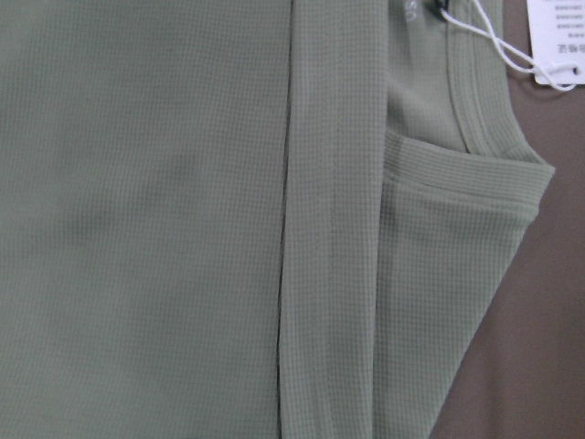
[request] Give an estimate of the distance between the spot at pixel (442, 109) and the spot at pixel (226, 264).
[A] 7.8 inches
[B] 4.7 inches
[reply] B
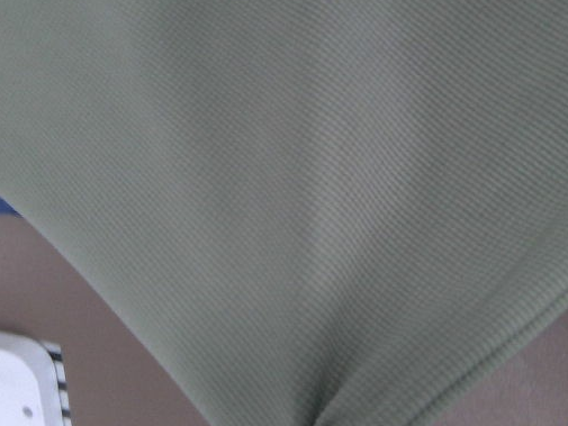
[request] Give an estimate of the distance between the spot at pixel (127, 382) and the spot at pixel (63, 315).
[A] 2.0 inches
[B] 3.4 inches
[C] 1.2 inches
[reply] A
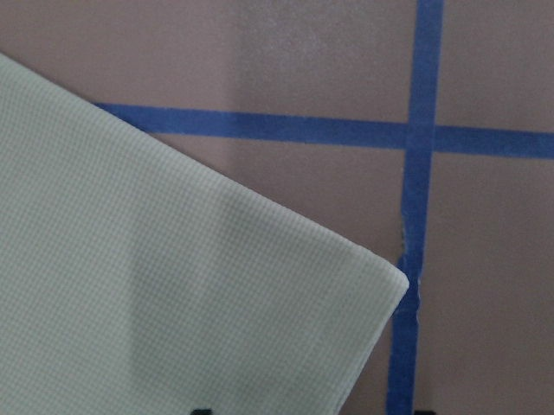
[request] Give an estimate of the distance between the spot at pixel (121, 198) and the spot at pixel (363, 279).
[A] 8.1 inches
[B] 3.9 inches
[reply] B
